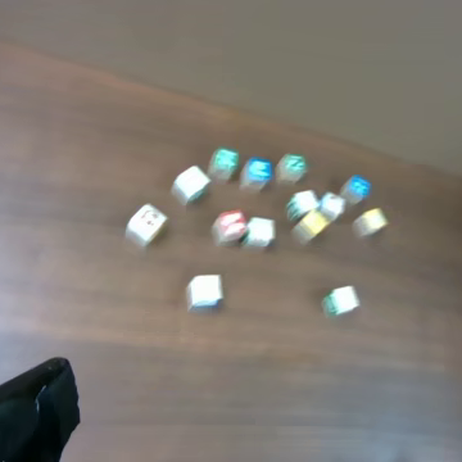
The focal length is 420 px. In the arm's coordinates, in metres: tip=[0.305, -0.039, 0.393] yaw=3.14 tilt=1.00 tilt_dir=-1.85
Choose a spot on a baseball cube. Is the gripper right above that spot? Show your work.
Baseball cube: pixel (204, 289)
Going straight down, the gripper lands at: (125, 434)
Gap right in the picture ≈ 0.062 m
Gap up in the picture ≈ 0.158 m
Picture right, in the arm's axes = (cos(yaw), sin(yaw)) = (cos(3.14), sin(3.14)) = (-1.000, 0.002)
Picture up, in the arm's axes = (-sin(yaw), cos(yaw)) = (-0.002, -1.000)
Move = gap right * picture right + gap up * picture up = 0.062 * (-1.000, 0.002) + 0.158 * (-0.002, -1.000) = (-0.062, -0.158) m
Goal = tip + move = (0.305, -0.039) + (-0.062, -0.158) = (0.243, -0.197) m
Length of the move = sqrt((-0.062)^2 + (-0.158)^2) = 0.170 m
Lined up (within 0.02 m)? 0.170 >= 0.02, so no
